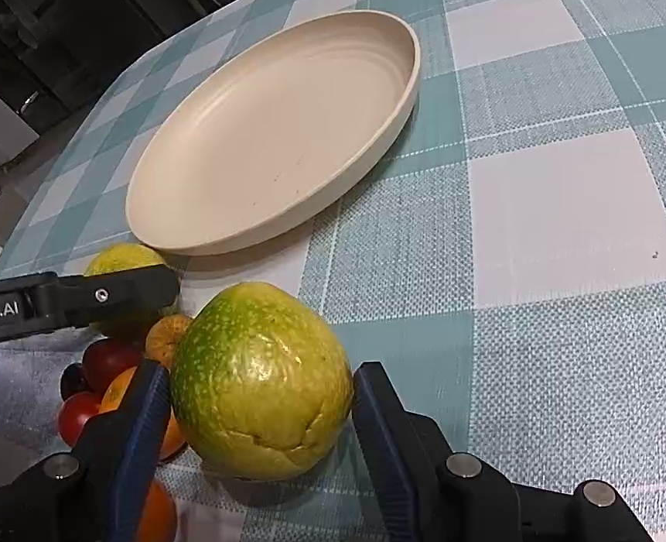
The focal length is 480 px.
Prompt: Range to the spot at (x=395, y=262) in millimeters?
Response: Somewhere near 198 millimeters.

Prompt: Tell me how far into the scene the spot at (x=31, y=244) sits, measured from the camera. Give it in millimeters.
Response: It's roughly 438 millimeters from the lens.

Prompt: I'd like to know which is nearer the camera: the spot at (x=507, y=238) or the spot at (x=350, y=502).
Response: The spot at (x=350, y=502) is closer.

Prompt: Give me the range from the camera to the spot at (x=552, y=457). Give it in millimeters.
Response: Around 126 millimeters.

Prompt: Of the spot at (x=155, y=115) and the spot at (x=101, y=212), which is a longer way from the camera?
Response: The spot at (x=155, y=115), I'd say.

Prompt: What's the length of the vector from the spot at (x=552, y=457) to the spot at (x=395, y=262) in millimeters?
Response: I get 102 millimeters.

